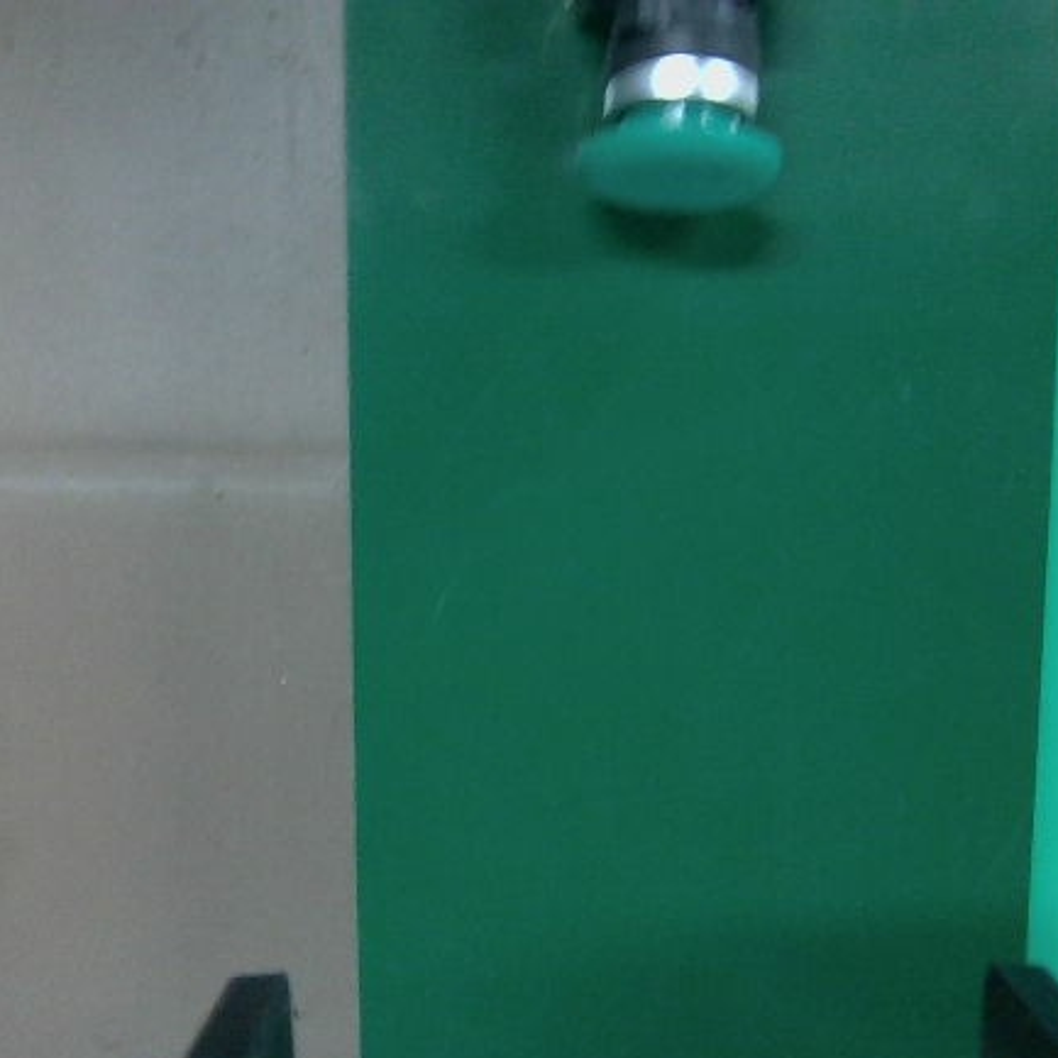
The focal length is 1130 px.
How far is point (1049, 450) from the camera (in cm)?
23.9
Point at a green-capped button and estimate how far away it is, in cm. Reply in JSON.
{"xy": [675, 157], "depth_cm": 21.7}
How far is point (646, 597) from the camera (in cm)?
24.1
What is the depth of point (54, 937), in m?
0.320
